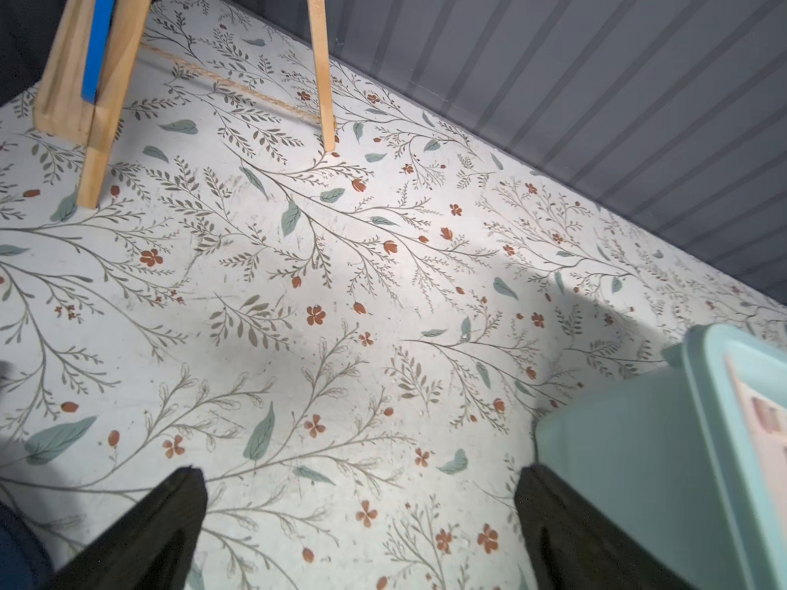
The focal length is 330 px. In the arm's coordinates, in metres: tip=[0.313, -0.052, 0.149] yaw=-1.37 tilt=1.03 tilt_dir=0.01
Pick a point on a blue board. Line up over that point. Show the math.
Blue board: pixel (93, 50)
Spot straight below the gripper: (288, 494)
Error right in the image ≈ -0.134 m
Error up in the image ≈ 0.180 m
Image right, in the arm's axes = (cos(yaw), sin(yaw)) = (cos(-1.37), sin(-1.37)) = (0.199, -0.980)
Image up, in the arm's axes = (-sin(yaw), cos(yaw)) = (0.980, 0.199)
Move = error right × image right + error up × image up = -0.134 × (0.199, -0.980) + 0.180 × (0.980, 0.199) = (0.150, 0.167) m
Goal = tip + move = (0.313, -0.052) + (0.150, 0.167) = (0.463, 0.115) m
Distance to move = √(0.150² + 0.167²) = 0.224 m
Lined up already (within 0.02 m)? 0.224 ≥ 0.02, so no
